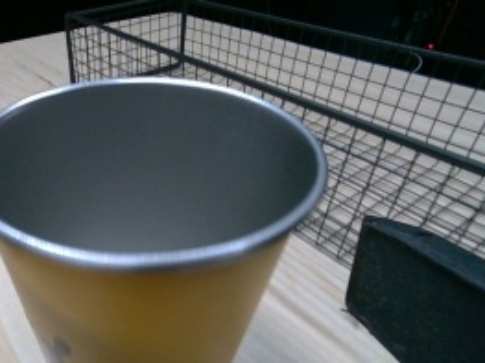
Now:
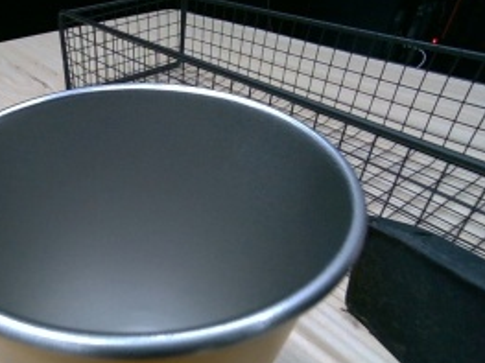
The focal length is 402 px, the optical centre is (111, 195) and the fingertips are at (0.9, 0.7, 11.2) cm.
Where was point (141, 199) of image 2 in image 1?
[145, 176]
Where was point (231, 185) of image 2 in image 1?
[222, 164]
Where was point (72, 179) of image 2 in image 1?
[86, 157]
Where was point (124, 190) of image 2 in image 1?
[130, 168]
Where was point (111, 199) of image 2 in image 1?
[119, 176]
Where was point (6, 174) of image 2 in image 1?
[30, 149]
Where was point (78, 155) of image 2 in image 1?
[91, 136]
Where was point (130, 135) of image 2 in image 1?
[136, 119]
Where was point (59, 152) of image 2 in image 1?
[75, 132]
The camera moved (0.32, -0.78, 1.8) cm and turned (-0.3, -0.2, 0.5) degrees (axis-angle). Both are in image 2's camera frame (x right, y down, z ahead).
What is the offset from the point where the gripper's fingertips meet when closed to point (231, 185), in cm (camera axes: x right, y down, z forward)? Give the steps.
Match in image 1: (222, 164)
Lens distortion: small
Corrected for the turn = (222, 164) rotated by (0.3, 0.2, -0.5) degrees = (223, 161)
Disparity in y = 161 - 185 = -24 px
Pixels from centre = 161 - 195 = -34 px
Depth = (focal length * move down - pixels from centre * move ahead) / disparity = (402 * (-0.78) - (-34) * 1.8) / (-24) = (-313.56 - (-61.2)) / (-24) = -252.36 / (-24) = 10.5 cm
Right of the camera = (x - centre x) * depth / focal length = (231 - 111) * 10.5 / 402 = 3.1 cm
Down from the camera = (y - centre y) * depth / focal length = (185 - 195) * 10.5 / 402 = -0.3 cm
Offset = (right, down, depth) - fingertips = (3.1, -0.3, 10.5) - (0.9, 0.7, 11.2) = (2.2, -1.0, -0.7) cm
Between the fingers? maybe
